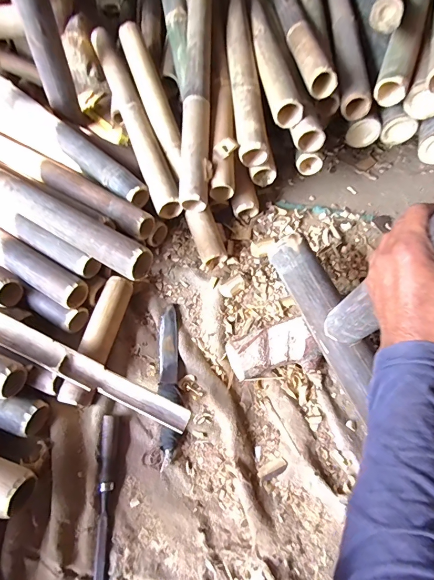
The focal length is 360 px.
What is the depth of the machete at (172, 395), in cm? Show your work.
Edge pixels: (167, 306), (170, 463)
Real size: about 27.4 cm
Size in pixels = sqrt((170 - 167)^2 + (463 - 306)^2) = 157 px
Distance = focal length * real size / size in pixels = 360 * 27.4 / 157 = 62.8 cm
